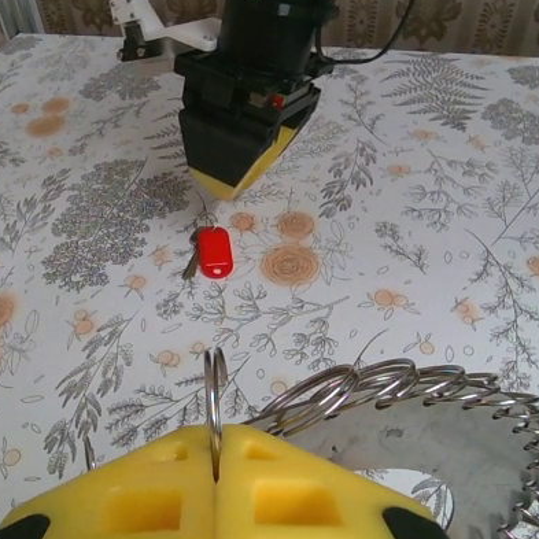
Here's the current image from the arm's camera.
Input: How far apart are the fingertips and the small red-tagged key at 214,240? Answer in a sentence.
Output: The straight-line distance between the gripper tips and the small red-tagged key at 214,240 is 28.9 cm.
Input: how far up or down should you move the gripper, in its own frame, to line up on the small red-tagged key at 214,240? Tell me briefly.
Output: It's 8.4 cm down.
